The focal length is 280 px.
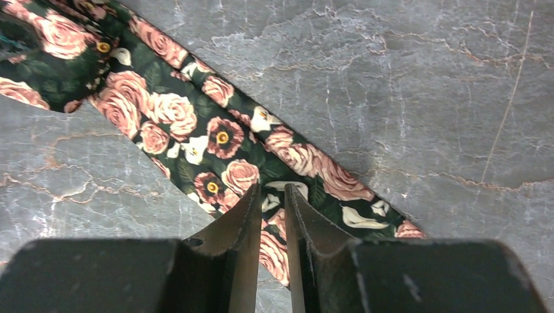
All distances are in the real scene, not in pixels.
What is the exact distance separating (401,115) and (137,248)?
5.67 inches

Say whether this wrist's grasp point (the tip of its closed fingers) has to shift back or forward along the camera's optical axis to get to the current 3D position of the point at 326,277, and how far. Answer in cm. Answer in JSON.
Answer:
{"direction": "back", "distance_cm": 10.2}

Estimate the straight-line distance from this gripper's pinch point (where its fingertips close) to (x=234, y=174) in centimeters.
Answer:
2.5

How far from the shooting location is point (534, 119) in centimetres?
13.4

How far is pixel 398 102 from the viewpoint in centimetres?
14.6

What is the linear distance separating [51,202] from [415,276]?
25.4cm

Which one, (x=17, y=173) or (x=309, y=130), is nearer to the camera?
(x=309, y=130)

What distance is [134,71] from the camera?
6.74 inches

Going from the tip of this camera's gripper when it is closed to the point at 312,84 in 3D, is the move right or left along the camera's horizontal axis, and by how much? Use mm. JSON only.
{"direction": "right", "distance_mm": 22}

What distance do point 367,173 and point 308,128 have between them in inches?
1.61

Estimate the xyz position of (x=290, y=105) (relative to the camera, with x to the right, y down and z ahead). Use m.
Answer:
(0.008, -0.029, 0.159)

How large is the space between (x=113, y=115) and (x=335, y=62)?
0.463ft

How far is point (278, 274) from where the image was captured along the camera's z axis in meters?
0.165

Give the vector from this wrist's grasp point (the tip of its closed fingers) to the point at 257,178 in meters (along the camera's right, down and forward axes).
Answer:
(-0.009, -0.005, 0.008)

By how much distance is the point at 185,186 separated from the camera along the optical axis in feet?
0.569

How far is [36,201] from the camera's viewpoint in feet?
0.690

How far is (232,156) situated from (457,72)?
0.407 ft

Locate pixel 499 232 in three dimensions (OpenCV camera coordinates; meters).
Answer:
(0.114, 0.038, 0.142)

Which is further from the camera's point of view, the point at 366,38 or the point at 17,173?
the point at 17,173

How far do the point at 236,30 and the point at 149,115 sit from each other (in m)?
0.072

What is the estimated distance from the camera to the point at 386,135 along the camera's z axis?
0.149 metres

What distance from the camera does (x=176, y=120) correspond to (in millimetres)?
166

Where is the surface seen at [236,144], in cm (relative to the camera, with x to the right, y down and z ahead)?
(-2.2, -0.7, 15.9)

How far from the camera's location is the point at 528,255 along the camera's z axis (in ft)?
0.461
